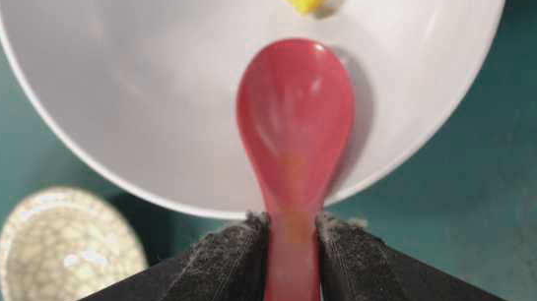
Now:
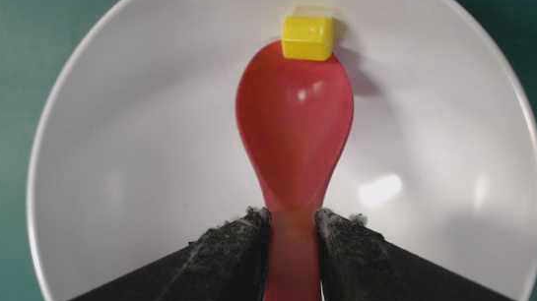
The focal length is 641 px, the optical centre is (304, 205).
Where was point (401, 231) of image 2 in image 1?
[385, 7]
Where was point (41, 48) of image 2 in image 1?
out of view
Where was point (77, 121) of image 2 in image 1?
out of view
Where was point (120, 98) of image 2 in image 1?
out of view
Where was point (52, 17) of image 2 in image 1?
out of view
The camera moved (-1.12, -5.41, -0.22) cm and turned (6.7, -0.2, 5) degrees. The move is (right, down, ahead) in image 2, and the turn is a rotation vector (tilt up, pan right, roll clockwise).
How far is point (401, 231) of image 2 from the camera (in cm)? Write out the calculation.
In image 1: (385, 7)
Lens distortion: small
Without the rotation = (385, 7) rotated by (-6.7, 0.2, -5) degrees = (371, 80)
Disparity in y = 80 - 231 = -151 px
Pixels from centre = 80 - 205 = -125 px
Depth = (focal length * move down - pixels from centre * move ahead) / disparity = (641 * (-5.41) - (-125) * (-0.22)) / (-151) = (-3467.81 - 27.5) / (-151) = -3495.31 / (-151) = 23.1 cm
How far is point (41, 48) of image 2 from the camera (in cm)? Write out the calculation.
In image 1: out of view, so can't triangulate
Depth ≈ 26.7 cm
